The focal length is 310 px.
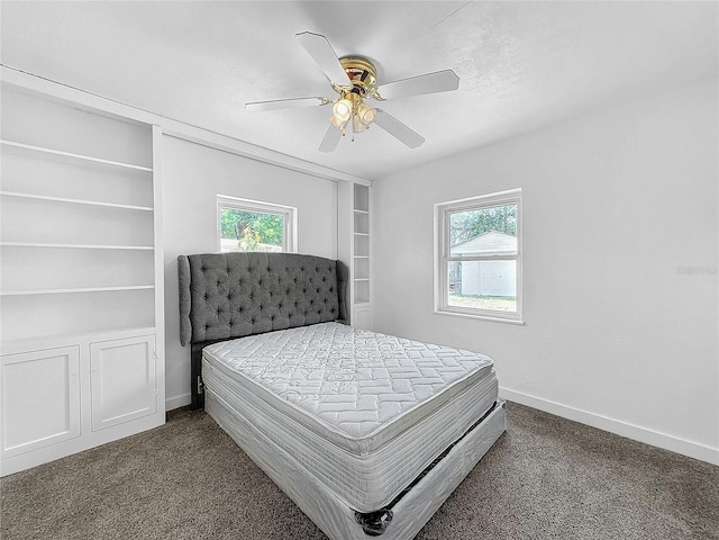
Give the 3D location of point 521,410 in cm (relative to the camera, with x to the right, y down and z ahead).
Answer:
(135, 117, 262)

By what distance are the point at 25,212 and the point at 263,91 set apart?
170cm

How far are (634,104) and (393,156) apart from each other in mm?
1850

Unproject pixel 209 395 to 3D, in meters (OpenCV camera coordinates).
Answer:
(-1.17, 0.98, 2.45)

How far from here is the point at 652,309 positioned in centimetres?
211

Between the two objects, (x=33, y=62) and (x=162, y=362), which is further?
(x=162, y=362)

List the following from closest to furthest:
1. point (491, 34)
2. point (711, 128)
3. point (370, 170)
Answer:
1. point (491, 34)
2. point (711, 128)
3. point (370, 170)

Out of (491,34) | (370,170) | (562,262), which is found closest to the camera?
(491,34)

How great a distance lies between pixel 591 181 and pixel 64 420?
3.94 m

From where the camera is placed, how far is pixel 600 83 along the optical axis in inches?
75.6

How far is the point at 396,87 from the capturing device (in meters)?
1.55

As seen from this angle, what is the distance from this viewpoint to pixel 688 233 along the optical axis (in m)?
1.98

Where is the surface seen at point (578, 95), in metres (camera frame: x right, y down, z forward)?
(1.43, -1.14, 2.05)

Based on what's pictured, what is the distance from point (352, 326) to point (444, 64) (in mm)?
2573

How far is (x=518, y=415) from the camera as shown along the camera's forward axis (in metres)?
2.51

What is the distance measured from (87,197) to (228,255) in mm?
1039

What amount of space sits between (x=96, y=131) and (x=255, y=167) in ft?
4.04

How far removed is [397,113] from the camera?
227 cm

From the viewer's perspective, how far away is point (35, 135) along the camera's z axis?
2.05 m

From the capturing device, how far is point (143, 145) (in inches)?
96.7

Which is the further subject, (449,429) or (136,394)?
(136,394)

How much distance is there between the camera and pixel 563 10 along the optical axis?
1.37 meters

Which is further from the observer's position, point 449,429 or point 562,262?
point 562,262
